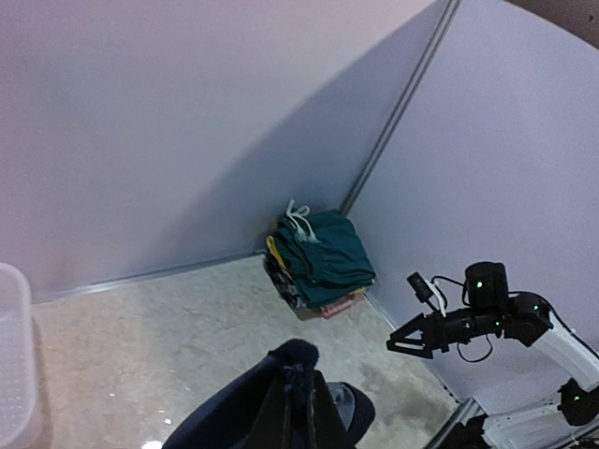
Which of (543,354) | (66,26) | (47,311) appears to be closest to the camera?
(66,26)

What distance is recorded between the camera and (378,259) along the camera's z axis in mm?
991

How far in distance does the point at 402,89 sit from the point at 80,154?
0.803m

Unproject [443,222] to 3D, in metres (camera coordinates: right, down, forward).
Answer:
(0.395, 0.006, 0.803)

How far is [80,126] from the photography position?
0.414 m

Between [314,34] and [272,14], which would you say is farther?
[314,34]

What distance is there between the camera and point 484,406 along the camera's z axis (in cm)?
72.6

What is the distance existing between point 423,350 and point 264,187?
1.699ft

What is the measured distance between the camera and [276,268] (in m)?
0.864

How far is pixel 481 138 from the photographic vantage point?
689mm

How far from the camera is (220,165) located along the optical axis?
65.0cm

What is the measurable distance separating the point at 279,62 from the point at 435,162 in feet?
1.635

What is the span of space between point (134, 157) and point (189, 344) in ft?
1.330

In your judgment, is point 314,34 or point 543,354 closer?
point 314,34

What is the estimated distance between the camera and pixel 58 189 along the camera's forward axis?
0.453 meters

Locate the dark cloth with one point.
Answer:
(234,412)

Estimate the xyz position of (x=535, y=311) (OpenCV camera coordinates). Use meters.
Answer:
(0.381, 0.145, 0.396)

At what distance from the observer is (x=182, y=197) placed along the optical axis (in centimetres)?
64.7
